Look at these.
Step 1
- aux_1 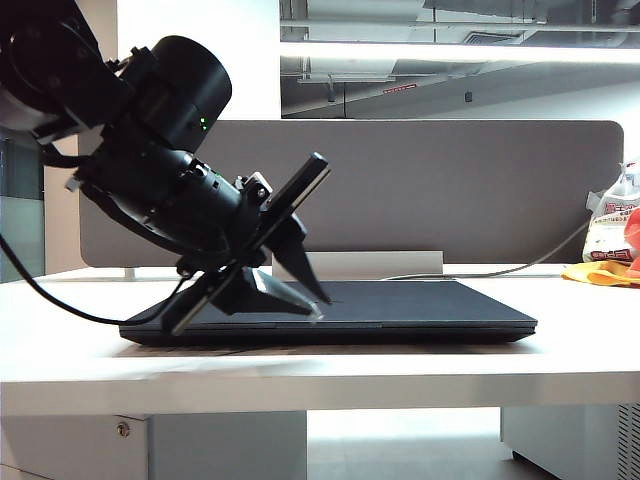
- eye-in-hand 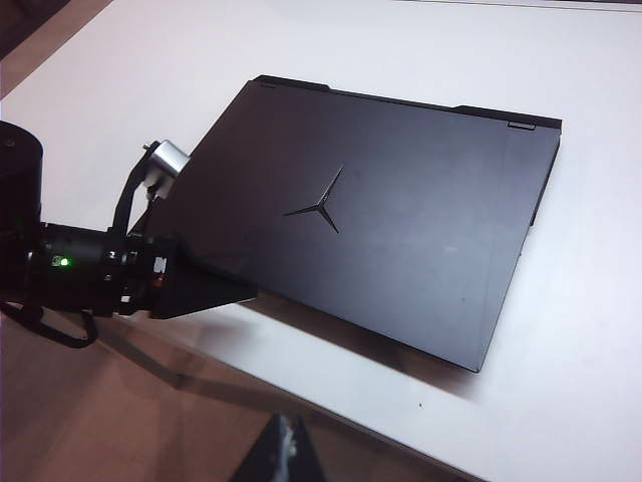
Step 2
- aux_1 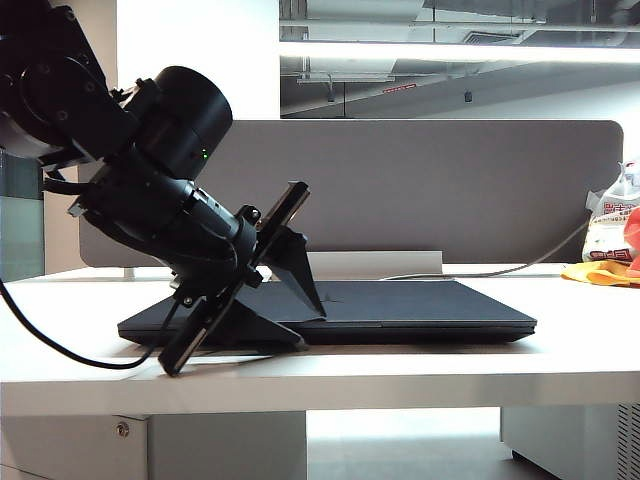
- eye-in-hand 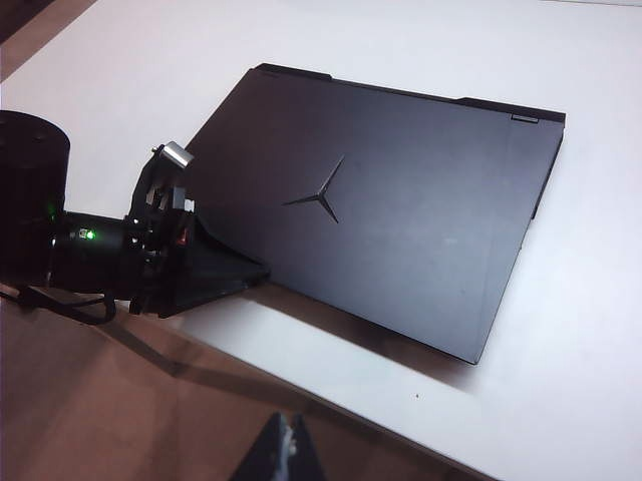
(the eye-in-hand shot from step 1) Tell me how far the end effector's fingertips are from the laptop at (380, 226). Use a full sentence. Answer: From the end effector fingertips to the laptop at (380, 226) it is 31.9 centimeters.
